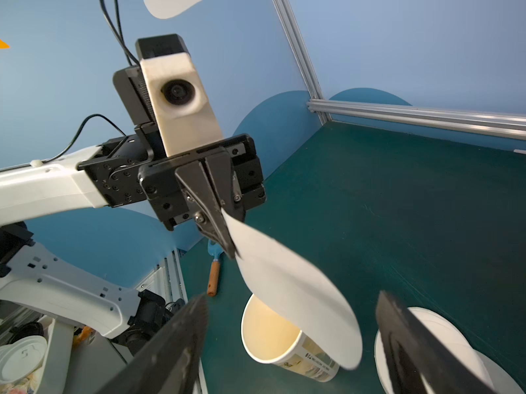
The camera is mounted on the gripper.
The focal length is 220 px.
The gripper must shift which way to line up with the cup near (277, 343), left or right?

left

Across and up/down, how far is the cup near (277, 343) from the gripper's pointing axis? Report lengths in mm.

12 left, 192 down

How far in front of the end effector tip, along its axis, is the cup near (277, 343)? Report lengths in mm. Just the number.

101

